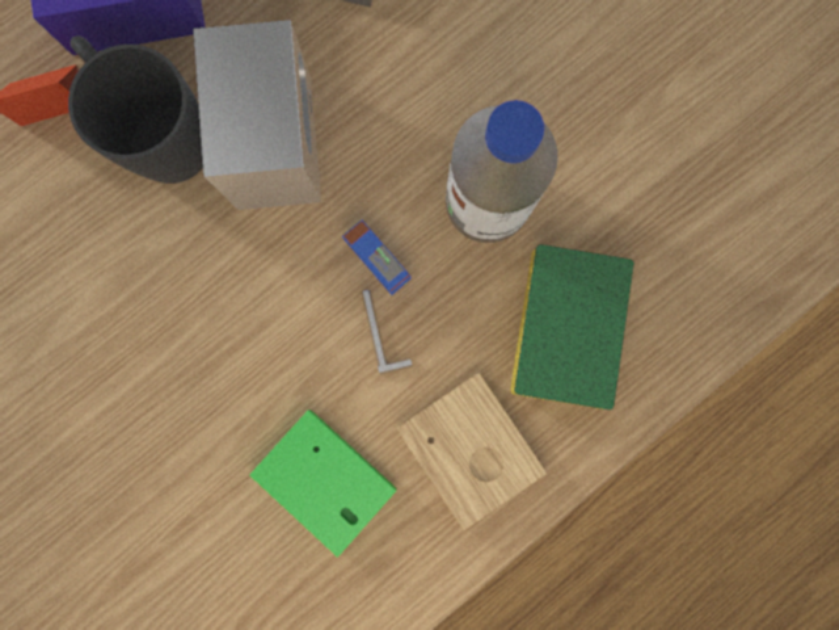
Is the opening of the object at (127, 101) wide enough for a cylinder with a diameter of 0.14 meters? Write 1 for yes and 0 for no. 0
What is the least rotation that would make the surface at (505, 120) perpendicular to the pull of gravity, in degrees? 0 degrees
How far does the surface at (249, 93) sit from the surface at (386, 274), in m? 0.15 meters
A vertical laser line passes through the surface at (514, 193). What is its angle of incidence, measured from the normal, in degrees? 59 degrees
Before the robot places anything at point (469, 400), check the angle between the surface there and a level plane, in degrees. 0 degrees
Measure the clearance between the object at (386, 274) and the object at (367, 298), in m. 0.01 meters
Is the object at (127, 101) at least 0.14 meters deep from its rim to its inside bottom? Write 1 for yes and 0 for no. 0
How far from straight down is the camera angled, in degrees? 6 degrees
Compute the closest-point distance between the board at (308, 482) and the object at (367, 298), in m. 0.05 meters
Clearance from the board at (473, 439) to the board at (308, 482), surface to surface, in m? 0.02 meters
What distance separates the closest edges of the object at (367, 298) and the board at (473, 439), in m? 0.03 meters
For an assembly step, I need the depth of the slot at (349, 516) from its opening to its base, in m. 0.01 meters
